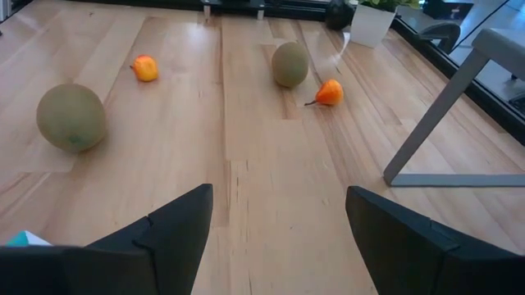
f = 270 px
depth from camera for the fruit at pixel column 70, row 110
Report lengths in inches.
8.9
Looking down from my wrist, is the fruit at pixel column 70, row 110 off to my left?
Yes.
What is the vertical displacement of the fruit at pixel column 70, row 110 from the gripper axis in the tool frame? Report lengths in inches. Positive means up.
0.3
